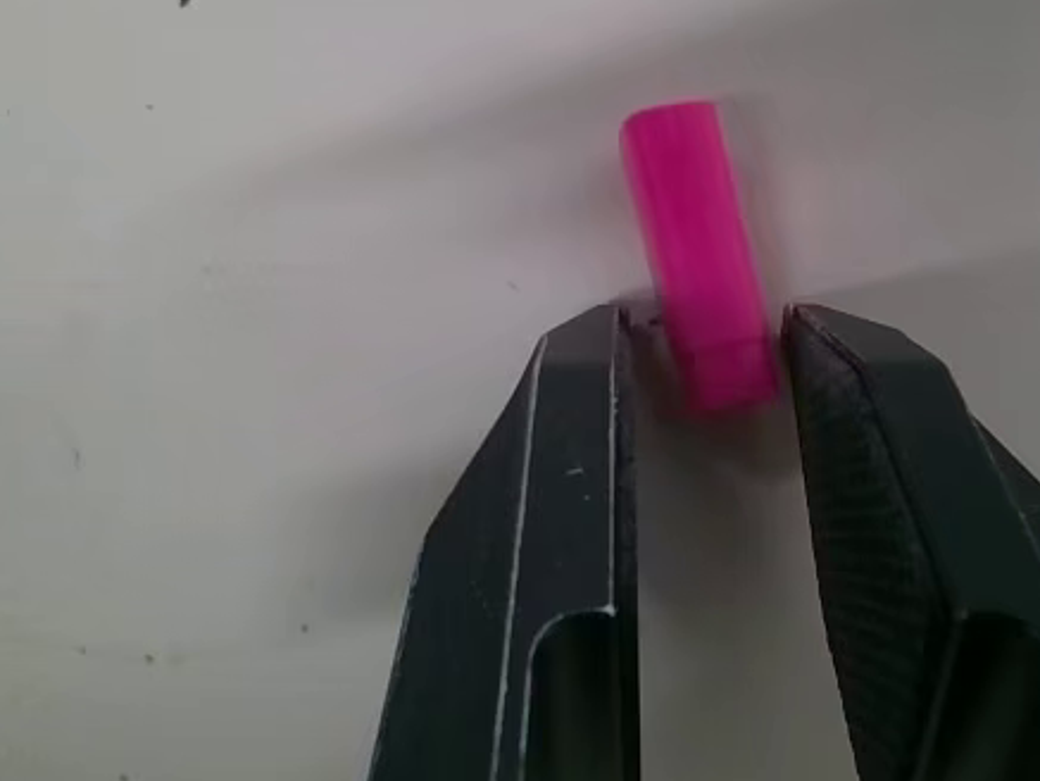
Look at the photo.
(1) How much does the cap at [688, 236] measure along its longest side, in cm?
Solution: Approximately 3.0 cm.
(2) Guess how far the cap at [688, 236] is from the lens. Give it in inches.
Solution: Around 3.6 in.
